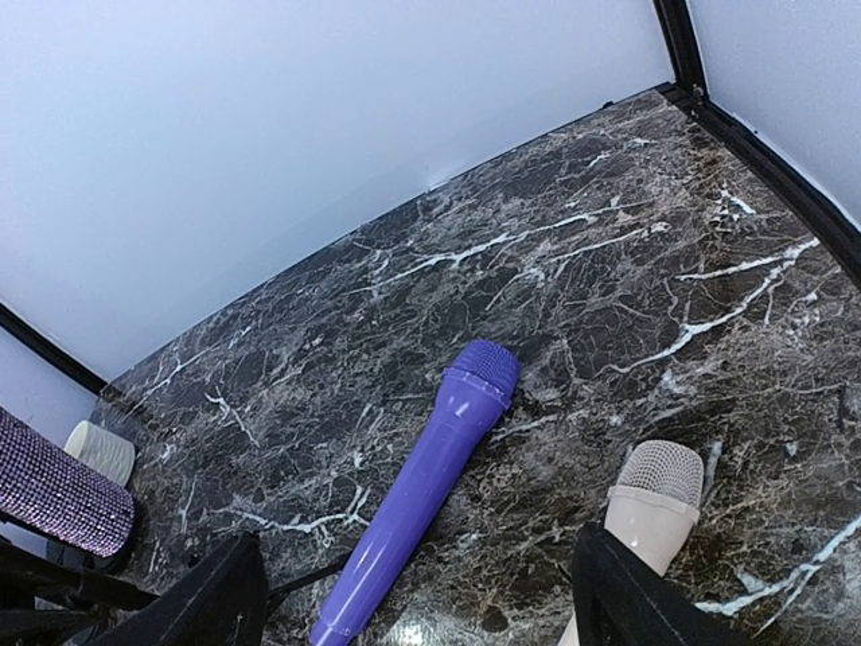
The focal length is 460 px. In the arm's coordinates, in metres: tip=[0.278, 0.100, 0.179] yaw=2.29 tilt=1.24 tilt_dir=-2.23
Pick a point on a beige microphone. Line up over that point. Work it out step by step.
Beige microphone: pixel (653, 510)
Where the gripper would land: (579, 612)
Offset right in the image ~ 0.049 m
Offset up in the image ~ 0.035 m
Image right, in the arm's axes = (cos(yaw), sin(yaw)) = (cos(2.29), sin(2.29)) = (-0.659, 0.752)
Image up, in the arm's axes = (-sin(yaw), cos(yaw)) = (-0.752, -0.659)
Move = offset right * image right + offset up * image up = 0.049 * (-0.659, 0.752) + 0.035 * (-0.752, -0.659) = (-0.059, 0.014) m
Target = tip + move = (0.278, 0.100) + (-0.059, 0.014) = (0.219, 0.114) m
Length of the move = sqrt((-0.059)**2 + 0.014**2) = 0.061 m
Lined up to begin with (within 0.02 m)? 0.061 >= 0.02, so no
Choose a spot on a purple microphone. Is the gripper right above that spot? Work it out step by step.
Purple microphone: pixel (476, 389)
Where the gripper would land: (579, 612)
Offset right in the image ~ -0.033 m
Offset up in the image ~ 0.137 m
Image right, in the arm's axes = (cos(yaw), sin(yaw)) = (cos(2.29), sin(2.29)) = (-0.659, 0.752)
Image up, in the arm's axes = (-sin(yaw), cos(yaw)) = (-0.752, -0.659)
Move = offset right * image right + offset up * image up = -0.033 * (-0.659, 0.752) + 0.137 * (-0.752, -0.659) = (-0.081, -0.115) m
Target = tip + move = (0.278, 0.100) + (-0.081, -0.115) = (0.197, -0.015) m
Length of the move = sqrt((-0.081)**2 + (-0.115)**2) = 0.141 m
Lined up (within 0.02 m)? 0.141 >= 0.02, so no
